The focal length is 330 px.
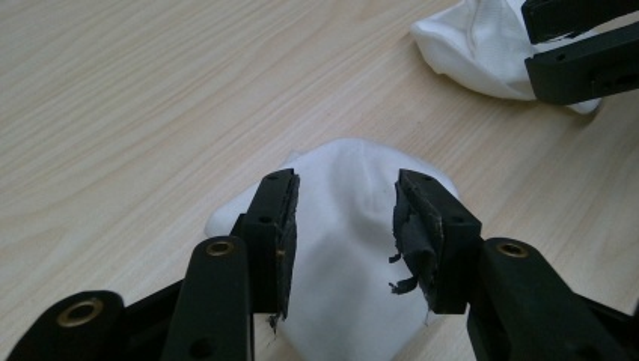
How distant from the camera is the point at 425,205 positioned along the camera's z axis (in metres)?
0.08

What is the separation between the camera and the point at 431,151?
16.4 cm

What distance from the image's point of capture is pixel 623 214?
0.480 ft

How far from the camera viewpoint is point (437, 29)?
0.19 metres

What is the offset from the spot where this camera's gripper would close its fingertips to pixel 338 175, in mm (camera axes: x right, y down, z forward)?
(-2, -10, 14)

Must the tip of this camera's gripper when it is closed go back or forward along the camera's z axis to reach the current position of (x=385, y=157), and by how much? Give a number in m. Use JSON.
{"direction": "forward", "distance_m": 0.020}

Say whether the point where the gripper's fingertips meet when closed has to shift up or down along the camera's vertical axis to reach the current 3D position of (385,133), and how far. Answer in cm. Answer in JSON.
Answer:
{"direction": "up", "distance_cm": 3.2}

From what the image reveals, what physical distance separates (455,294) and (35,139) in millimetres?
212

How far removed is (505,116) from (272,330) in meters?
0.16

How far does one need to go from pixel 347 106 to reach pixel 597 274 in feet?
0.44

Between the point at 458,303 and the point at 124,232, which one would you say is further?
the point at 124,232

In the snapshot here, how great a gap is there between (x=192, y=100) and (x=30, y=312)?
0.12 metres

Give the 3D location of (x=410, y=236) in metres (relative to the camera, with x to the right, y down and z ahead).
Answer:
(0.023, 0.014, 0.083)

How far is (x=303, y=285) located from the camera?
11.0 centimetres

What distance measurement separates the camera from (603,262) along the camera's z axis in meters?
0.14

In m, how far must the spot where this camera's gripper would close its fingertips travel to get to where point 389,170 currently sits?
0.03

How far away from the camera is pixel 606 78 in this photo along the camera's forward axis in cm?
12.1

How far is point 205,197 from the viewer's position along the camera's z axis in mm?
154

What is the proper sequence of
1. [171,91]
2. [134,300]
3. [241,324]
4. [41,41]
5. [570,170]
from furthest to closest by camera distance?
[41,41], [171,91], [570,170], [134,300], [241,324]

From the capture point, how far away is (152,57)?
20.0 centimetres

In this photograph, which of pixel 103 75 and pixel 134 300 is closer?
pixel 134 300

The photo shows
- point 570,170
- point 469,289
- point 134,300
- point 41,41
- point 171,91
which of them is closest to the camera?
point 469,289

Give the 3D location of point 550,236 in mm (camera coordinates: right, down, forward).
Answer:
(101, 25, 142)

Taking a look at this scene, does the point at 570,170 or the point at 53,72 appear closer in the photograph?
the point at 570,170

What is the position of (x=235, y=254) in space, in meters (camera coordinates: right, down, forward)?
(-0.017, 0.015, 0.066)

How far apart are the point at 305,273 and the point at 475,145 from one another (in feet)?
0.36

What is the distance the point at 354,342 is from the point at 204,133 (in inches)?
4.96
